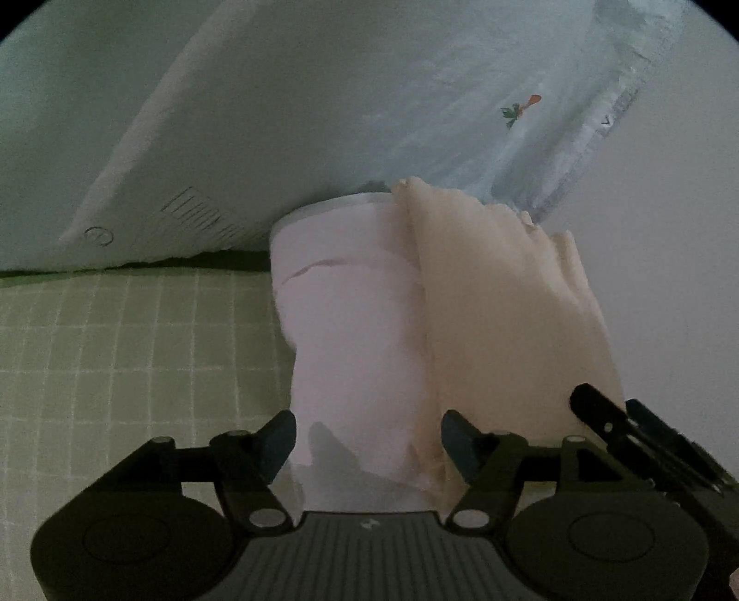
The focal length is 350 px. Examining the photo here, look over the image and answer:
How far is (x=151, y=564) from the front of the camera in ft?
0.129

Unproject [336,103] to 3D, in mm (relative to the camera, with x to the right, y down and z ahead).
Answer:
(-27, -181, 227)

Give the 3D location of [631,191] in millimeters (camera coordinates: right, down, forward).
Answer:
(270, -147, 256)

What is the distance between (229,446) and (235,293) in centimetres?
27.3

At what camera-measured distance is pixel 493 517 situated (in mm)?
59

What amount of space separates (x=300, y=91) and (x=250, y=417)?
0.862ft

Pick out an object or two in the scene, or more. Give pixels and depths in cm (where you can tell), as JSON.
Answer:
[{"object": "folded pale pink garment", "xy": [351, 324], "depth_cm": 21.9}, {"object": "folded cream garment", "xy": [504, 315]}]

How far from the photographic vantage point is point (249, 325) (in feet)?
1.044

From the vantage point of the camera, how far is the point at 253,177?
26.4 centimetres

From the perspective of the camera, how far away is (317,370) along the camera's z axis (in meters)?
0.207

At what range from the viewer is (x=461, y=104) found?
0.259 m

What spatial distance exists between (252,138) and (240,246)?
137mm

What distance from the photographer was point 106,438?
206 mm

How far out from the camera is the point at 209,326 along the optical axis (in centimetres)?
30.2

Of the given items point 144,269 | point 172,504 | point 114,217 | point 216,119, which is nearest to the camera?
point 172,504

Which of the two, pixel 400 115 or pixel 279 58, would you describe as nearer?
pixel 279 58

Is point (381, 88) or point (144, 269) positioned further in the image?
point (144, 269)

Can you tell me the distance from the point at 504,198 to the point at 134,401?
459 millimetres
